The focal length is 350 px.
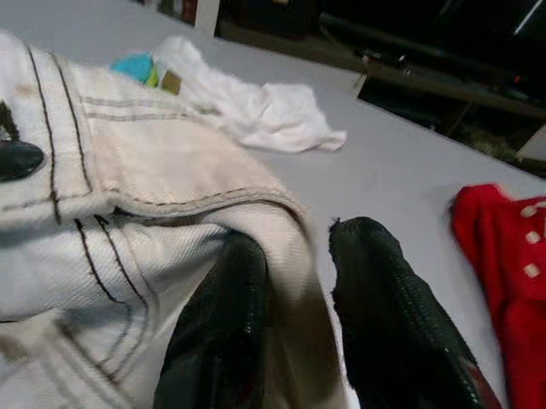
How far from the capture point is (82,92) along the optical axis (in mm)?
119

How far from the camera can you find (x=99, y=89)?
12.7 centimetres

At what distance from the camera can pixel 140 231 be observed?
9.6 cm

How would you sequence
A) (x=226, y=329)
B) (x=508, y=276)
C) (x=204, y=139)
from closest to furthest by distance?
(x=226, y=329) < (x=204, y=139) < (x=508, y=276)

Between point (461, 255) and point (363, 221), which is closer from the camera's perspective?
point (363, 221)

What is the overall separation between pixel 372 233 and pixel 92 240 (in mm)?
72

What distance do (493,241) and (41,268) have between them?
40.3 cm

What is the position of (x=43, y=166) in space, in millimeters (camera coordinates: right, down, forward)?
(-58, -9, 88)

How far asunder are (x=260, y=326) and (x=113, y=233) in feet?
0.165

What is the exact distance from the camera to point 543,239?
0.354m

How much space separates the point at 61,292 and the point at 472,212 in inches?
16.87

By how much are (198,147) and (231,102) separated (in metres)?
0.301

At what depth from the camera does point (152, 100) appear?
0.141 m

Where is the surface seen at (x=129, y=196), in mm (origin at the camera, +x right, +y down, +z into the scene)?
(-38, -1, 92)

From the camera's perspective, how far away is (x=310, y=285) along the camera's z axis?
0.321ft

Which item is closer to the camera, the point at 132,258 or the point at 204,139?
the point at 132,258

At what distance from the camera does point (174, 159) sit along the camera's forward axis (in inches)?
4.49

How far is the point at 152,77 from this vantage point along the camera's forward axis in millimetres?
406

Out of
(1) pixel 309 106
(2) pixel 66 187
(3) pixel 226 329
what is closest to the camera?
(3) pixel 226 329

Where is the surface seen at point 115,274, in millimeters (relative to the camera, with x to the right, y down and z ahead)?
(-42, 20, 93)

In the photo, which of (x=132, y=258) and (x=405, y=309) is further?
(x=132, y=258)

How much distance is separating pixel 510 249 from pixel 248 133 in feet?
1.003

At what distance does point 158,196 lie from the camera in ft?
0.321
